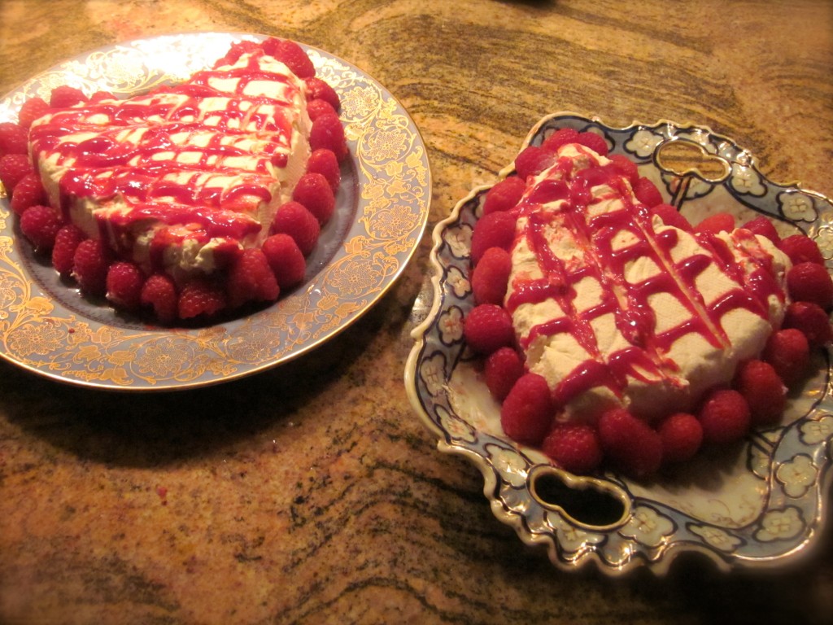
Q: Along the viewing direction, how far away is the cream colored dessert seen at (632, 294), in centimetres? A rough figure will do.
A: approximately 32 centimetres
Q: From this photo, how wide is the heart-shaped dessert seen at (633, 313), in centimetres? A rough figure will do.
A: approximately 13 centimetres
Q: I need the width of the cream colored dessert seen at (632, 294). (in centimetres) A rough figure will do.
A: approximately 10 centimetres
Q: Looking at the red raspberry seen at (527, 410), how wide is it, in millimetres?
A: approximately 18 millimetres
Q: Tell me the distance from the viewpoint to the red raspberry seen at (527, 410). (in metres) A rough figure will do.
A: approximately 0.30 metres
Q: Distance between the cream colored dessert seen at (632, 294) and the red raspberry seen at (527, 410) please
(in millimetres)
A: approximately 64 millimetres
